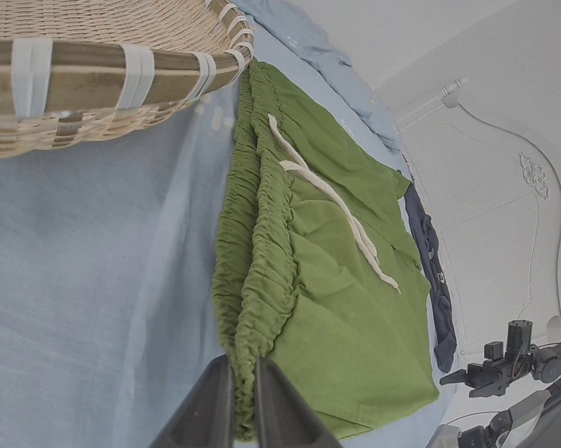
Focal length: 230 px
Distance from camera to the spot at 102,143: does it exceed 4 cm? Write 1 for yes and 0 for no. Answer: 1
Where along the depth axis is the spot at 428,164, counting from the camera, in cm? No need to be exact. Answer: Maybe 110 cm.
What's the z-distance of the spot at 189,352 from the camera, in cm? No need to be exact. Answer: Roughly 10 cm from the viewpoint.
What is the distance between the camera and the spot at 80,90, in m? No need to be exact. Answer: 0.04 m, roughly.
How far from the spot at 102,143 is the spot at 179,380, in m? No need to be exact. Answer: Roughly 0.13 m in a straight line.
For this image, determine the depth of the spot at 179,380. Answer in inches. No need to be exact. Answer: Depth: 3 in.
